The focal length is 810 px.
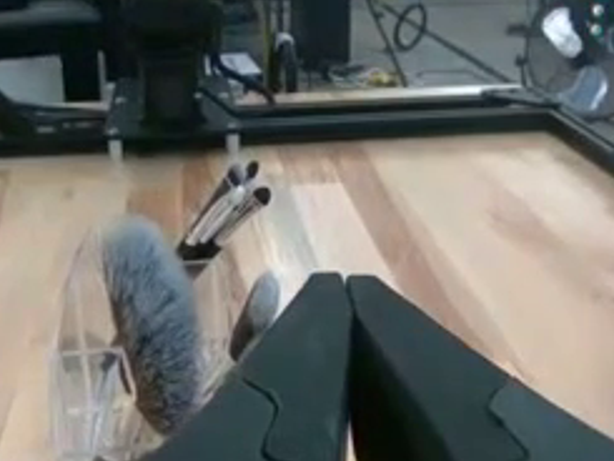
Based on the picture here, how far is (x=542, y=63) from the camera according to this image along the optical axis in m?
3.58

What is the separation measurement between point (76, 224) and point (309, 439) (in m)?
0.55

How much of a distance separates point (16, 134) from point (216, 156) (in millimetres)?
185

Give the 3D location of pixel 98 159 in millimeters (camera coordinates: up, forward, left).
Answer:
(65, 721, 187)

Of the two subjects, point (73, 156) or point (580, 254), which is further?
point (73, 156)

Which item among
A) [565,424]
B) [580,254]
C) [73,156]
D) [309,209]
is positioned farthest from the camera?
[73,156]

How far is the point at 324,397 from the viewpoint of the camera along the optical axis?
72 mm

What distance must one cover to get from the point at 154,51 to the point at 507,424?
0.68m

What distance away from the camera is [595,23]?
358.5cm

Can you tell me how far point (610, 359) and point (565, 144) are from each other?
1.175 feet

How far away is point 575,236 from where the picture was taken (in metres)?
0.58

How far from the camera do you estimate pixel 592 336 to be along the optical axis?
46.2 centimetres

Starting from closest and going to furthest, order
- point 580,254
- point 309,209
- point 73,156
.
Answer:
point 580,254 < point 309,209 < point 73,156

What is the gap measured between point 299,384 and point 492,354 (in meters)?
0.39

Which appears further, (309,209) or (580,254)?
(309,209)

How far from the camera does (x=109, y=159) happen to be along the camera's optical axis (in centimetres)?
72.1

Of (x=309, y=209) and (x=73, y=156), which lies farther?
(x=73, y=156)

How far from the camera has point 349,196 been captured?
64.6cm

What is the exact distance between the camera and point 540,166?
2.314 feet

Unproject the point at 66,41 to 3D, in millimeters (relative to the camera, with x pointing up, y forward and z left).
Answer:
(255, 1066, 325)

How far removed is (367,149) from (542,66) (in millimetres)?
3075

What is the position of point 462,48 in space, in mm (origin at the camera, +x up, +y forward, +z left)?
(909, 4040, -770)

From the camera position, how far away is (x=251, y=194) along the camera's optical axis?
34.0 cm
